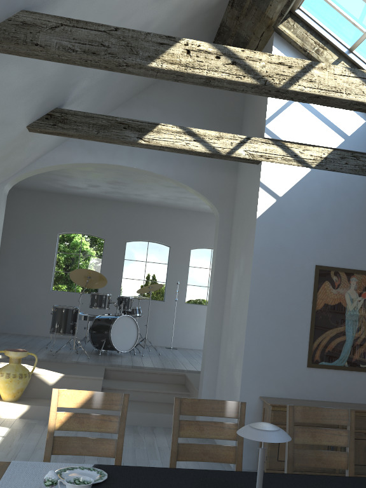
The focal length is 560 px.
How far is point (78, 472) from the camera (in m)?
2.649
